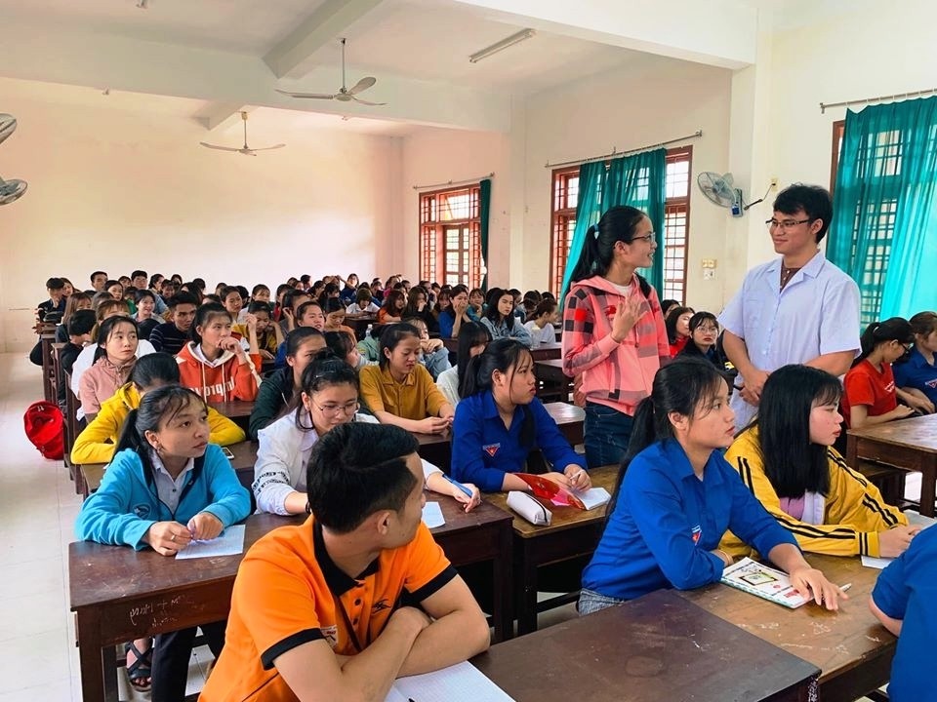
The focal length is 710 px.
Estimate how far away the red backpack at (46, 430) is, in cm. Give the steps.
Edge pixels: (45, 400), (45, 459)
Actual span ~ 38.3 cm
Apparent span = 459 - 400 = 59 px
Distance = focal length * actual span / apparent span = 710 * 38.3 / 59 = 460.9 cm
